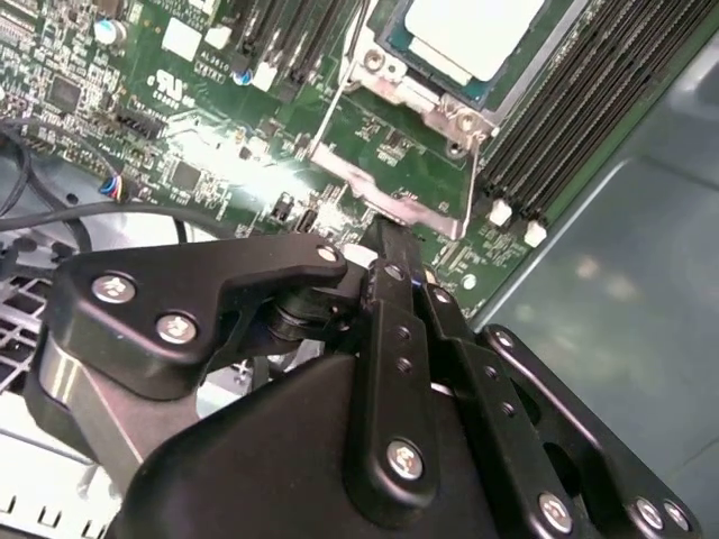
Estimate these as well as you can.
In terms of distance to the camera, between point (x=549, y=271) and point (x=449, y=435) the larger belongs to point (x=549, y=271).
The camera sees point (x=609, y=281) at a depth of 17.3 cm.
The estimated depth of point (x=116, y=361) from the camera is 6.6 cm.
